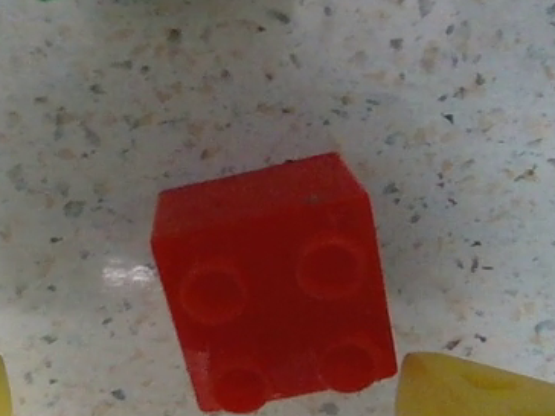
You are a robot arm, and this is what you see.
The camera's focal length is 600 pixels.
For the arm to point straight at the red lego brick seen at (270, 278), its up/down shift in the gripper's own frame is 2 centimetres up.
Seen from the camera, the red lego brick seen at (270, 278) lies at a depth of 8 centimetres.
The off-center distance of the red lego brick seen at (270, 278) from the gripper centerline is 1 centimetre to the right.
